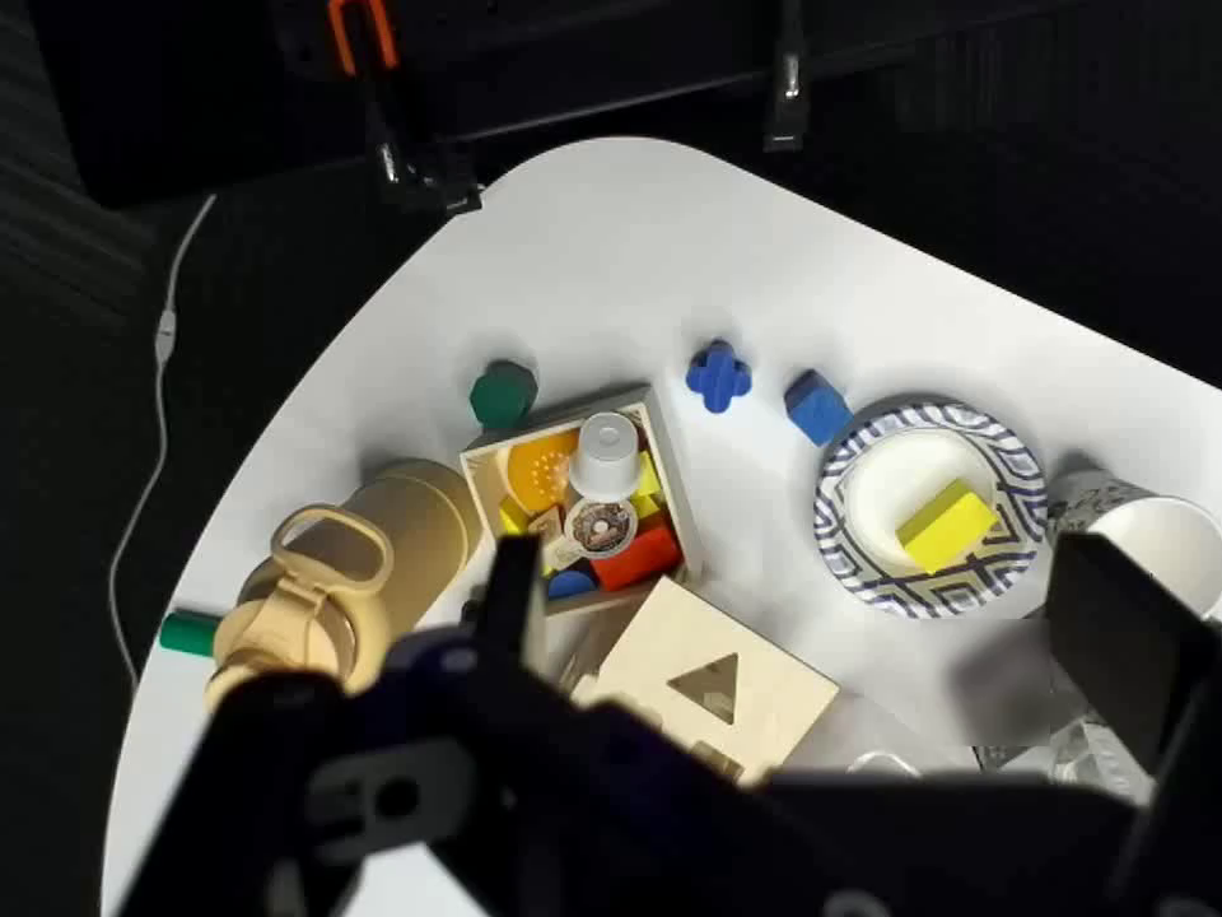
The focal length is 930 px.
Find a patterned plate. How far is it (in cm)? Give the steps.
Location: (918, 594)
Edges: (815, 510), (1045, 510)
Size in pixels = 1045 - 815 = 230 px
True size ≈ 15.1 cm
Distance from the camera = focal length * true size / size in pixels = 930 * 15.1 / 230 = 61.1 cm
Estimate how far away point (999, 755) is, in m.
0.597
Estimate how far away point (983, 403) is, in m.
0.632
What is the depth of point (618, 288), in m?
0.639
